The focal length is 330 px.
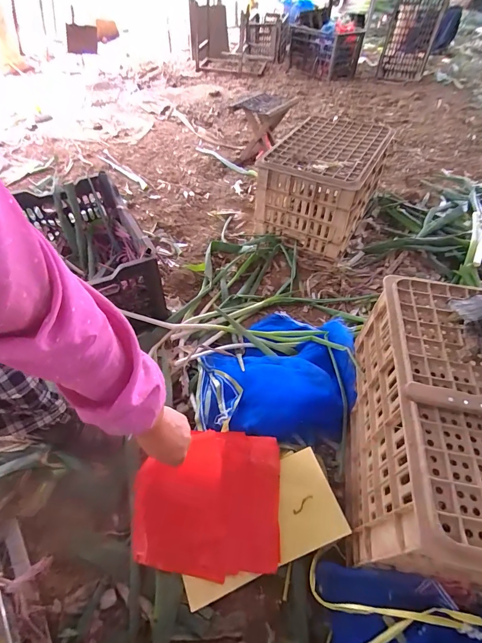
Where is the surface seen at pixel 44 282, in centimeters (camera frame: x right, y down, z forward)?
(-16.2, -3.2, 27.3)

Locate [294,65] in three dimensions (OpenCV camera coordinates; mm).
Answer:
(353, -1693, 2183)

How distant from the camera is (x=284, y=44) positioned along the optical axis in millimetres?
2142

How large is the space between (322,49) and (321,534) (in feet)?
8.528

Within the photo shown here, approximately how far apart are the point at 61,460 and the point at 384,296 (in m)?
0.763

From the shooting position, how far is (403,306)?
0.631 meters

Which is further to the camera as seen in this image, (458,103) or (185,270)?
(458,103)

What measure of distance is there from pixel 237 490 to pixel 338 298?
63.9 centimetres

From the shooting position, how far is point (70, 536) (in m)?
0.637

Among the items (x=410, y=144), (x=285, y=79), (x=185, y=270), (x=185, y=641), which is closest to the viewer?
(x=185, y=641)

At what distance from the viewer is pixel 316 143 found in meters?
1.154

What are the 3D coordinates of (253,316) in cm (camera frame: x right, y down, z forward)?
(3.8, -1.7, 100.6)

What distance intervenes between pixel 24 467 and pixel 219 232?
96.9 cm

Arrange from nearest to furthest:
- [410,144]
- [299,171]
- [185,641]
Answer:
[185,641] < [299,171] < [410,144]

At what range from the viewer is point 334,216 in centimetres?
102.2

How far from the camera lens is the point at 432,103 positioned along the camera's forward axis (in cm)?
186.7

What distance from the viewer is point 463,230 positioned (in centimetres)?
121.1

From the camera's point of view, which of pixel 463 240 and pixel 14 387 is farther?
pixel 463 240

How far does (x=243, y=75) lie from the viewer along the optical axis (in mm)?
2272

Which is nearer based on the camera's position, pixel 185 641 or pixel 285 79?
pixel 185 641

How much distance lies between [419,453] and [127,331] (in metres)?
0.418

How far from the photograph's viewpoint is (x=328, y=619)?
557mm

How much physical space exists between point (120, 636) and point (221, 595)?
0.604ft
